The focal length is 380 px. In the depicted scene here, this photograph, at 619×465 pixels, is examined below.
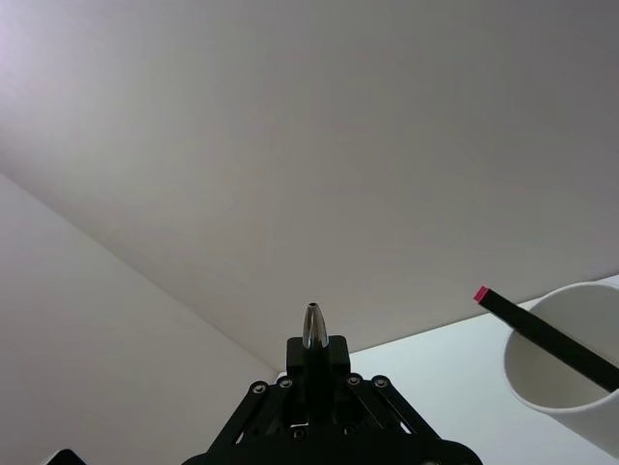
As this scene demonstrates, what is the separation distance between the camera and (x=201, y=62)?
386mm

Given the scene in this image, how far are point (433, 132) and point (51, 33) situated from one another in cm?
45.2

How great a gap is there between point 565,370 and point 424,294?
0.830 feet

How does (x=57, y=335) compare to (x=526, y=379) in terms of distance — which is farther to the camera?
(x=57, y=335)

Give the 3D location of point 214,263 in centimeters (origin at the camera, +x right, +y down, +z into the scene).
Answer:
(-16.7, 5.4, 68.7)

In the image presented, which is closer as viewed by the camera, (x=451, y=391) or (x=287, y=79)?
(x=287, y=79)

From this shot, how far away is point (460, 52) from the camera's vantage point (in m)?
0.283

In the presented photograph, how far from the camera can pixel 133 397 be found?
2.535 ft

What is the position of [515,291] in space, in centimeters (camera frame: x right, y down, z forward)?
(23.9, 6.7, 43.4)

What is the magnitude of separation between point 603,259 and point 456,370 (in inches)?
7.79

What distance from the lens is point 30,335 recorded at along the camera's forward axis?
737 mm

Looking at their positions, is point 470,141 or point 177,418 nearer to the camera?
point 470,141

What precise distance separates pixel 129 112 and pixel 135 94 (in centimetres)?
4.0

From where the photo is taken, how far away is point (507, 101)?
0.294m

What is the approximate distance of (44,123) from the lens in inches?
23.48

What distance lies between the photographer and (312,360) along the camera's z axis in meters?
0.151

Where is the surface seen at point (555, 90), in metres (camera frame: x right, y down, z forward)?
(0.182, -0.104, 0.276)

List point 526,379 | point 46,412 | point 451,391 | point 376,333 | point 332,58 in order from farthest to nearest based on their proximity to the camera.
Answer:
point 46,412 > point 376,333 > point 451,391 > point 332,58 > point 526,379

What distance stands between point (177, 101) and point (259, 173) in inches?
4.94

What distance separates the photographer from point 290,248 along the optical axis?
0.556m

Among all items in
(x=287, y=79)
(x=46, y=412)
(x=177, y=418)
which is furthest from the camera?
(x=177, y=418)

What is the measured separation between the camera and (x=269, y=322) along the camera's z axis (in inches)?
30.53

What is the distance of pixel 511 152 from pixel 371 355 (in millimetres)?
422
